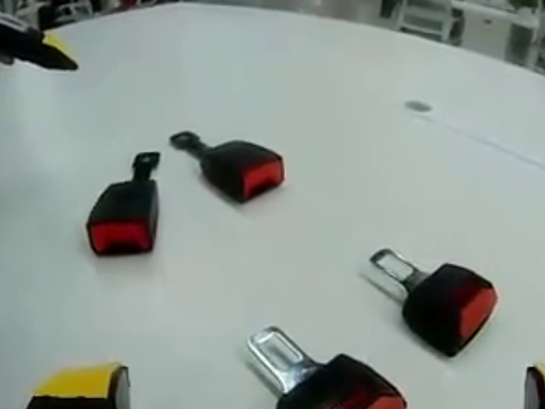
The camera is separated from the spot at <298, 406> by 16.0 cm.
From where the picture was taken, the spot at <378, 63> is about 74.2 cm away.
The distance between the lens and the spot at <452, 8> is 262.8 cm.
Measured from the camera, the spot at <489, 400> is 17.2 cm away.
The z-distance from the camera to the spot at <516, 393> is 17.2 cm.
